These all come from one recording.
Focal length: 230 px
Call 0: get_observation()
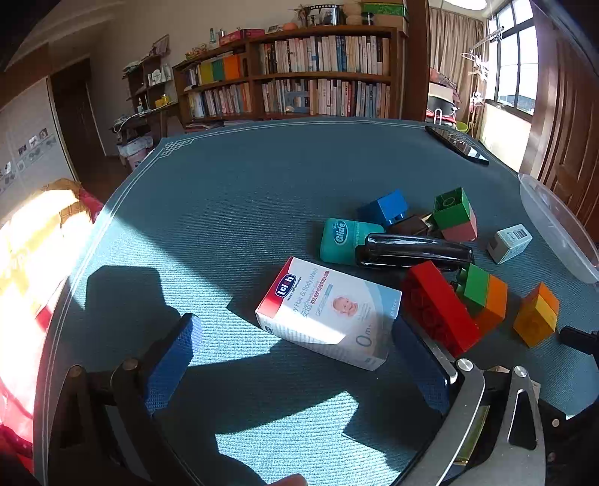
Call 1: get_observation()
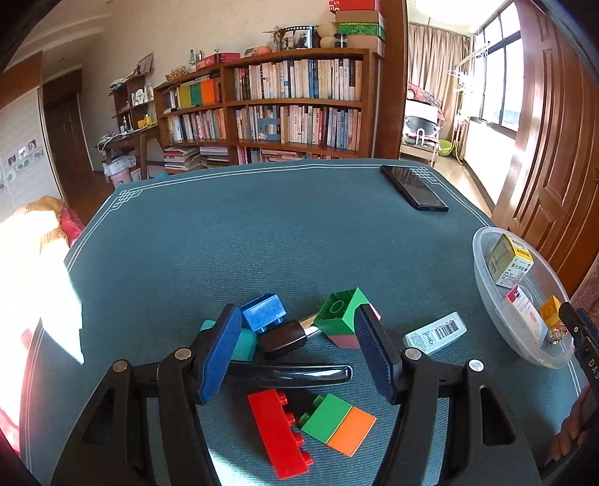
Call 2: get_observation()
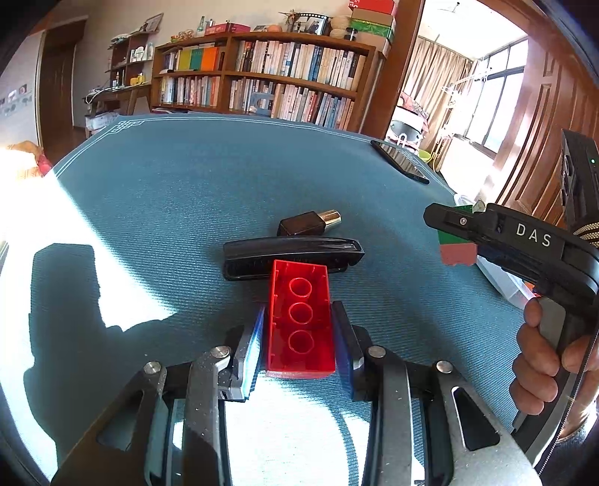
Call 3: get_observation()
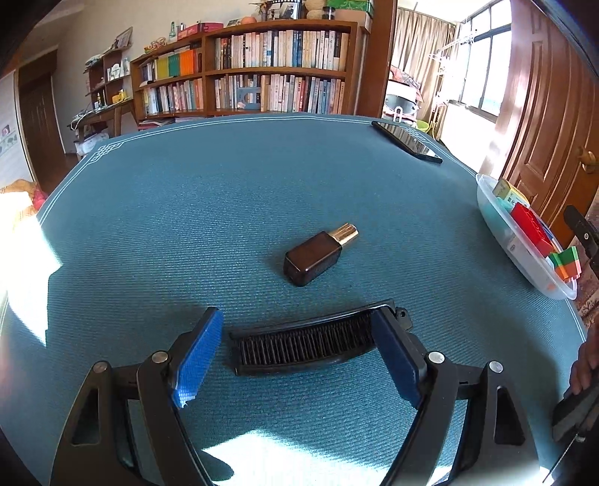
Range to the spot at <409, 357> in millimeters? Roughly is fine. Approx. 70 mm
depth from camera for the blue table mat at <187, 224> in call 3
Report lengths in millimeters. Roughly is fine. Approx. 176 mm
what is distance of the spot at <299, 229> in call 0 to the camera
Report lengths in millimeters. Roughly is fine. Approx. 197 mm
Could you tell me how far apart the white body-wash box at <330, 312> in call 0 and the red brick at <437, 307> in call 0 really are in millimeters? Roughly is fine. Approx. 62 mm
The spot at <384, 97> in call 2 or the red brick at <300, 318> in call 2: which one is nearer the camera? The red brick at <300, 318> in call 2
